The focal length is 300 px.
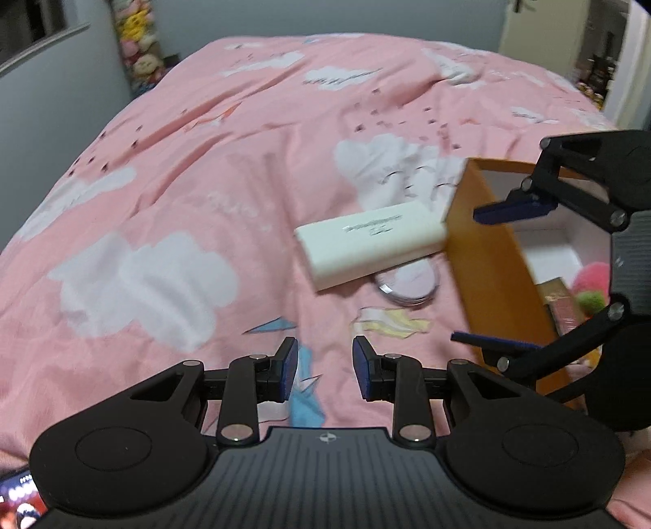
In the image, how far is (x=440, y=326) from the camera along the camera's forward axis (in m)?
0.278

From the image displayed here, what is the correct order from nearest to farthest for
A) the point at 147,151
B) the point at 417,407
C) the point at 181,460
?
the point at 181,460 < the point at 417,407 < the point at 147,151

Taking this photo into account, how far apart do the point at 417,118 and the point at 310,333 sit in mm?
419

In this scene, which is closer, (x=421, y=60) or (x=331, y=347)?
(x=331, y=347)

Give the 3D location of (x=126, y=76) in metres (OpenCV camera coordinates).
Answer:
(-1.350, -1.313, 1.398)

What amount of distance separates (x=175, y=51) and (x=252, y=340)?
2214 millimetres

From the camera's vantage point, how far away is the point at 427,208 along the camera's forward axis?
329 mm

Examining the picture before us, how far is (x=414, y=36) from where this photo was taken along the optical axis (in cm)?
151.5

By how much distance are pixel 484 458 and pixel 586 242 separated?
0.413 meters

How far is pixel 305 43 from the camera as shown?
84.1 centimetres

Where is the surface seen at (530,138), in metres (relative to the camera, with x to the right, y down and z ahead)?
(0.345, -0.224, 0.392)

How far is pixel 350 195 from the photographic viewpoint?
0.334 m

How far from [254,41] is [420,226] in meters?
1.103

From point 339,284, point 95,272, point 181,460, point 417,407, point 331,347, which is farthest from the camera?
point 339,284

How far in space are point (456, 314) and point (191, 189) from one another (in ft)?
0.921

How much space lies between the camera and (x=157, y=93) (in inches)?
21.00

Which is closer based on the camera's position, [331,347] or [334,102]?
[331,347]

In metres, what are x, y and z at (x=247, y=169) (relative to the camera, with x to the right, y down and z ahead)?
(-0.076, -0.098, 0.278)

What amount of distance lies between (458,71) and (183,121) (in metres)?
0.710

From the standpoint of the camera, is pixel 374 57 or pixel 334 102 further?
pixel 374 57

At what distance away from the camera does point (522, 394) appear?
65 millimetres

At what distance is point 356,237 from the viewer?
0.291 metres

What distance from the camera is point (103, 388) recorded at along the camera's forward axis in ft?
0.412
